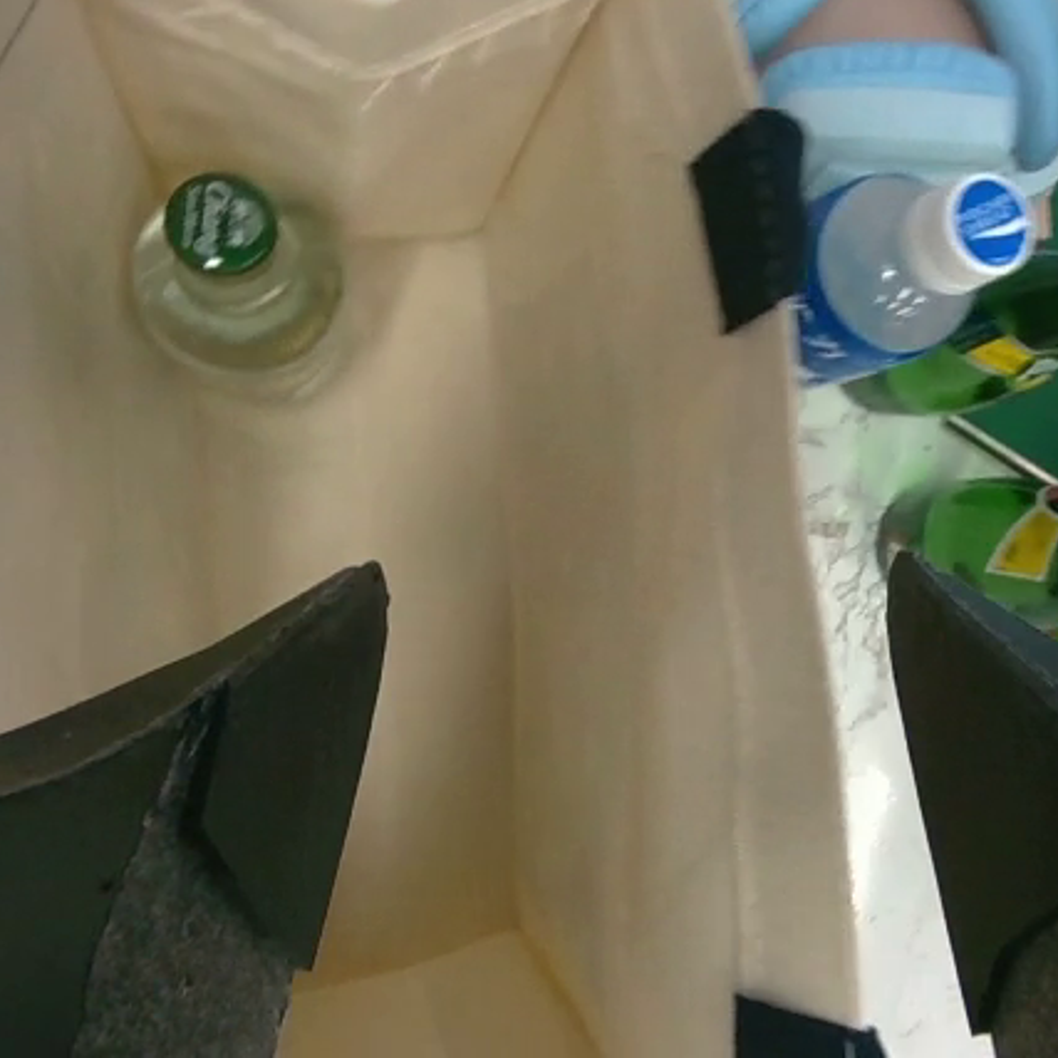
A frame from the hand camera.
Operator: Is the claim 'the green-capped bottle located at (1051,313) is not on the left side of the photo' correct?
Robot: Yes
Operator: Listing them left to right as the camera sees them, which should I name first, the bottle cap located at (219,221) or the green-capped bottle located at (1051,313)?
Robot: The bottle cap
